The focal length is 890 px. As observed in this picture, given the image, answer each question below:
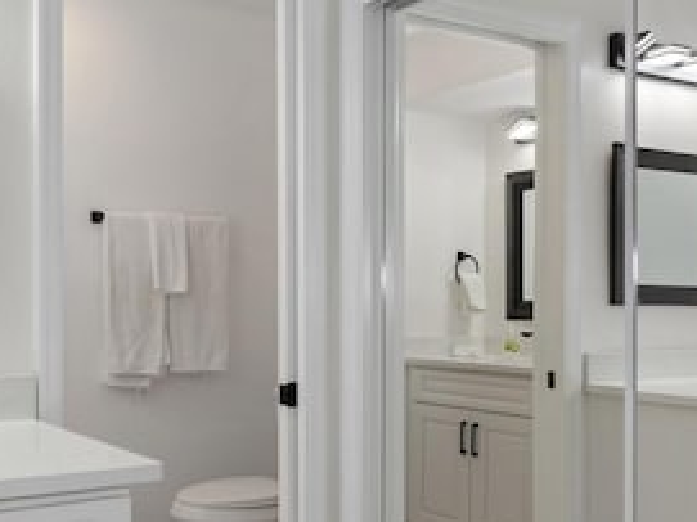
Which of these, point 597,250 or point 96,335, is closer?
point 597,250

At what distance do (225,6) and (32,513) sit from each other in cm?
293

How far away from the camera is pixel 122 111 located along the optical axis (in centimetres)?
348

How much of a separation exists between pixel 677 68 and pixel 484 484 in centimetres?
101

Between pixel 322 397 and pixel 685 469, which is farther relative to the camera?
pixel 322 397

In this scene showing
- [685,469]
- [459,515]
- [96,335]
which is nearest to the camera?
[685,469]

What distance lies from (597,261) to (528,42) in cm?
53

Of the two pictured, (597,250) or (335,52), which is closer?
(597,250)

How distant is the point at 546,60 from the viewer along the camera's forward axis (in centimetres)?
208

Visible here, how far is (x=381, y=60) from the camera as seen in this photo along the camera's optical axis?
2471mm

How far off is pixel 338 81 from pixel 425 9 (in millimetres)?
272

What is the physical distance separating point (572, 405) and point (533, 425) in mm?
132

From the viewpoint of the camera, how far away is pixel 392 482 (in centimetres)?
238

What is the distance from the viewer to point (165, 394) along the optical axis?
138 inches

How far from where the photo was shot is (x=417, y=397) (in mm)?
2355

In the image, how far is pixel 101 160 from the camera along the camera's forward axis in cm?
341

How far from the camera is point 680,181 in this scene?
6.01 ft

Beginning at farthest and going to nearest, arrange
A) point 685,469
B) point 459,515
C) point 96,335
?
point 96,335, point 459,515, point 685,469

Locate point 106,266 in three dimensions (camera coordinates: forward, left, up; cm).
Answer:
(336, 93, -2)

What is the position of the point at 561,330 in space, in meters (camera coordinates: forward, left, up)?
(2.01, -0.44, -0.15)

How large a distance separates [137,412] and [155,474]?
6.93 feet

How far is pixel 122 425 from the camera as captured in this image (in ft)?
11.1

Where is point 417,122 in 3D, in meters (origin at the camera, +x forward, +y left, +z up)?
(2.38, -0.16, 0.35)
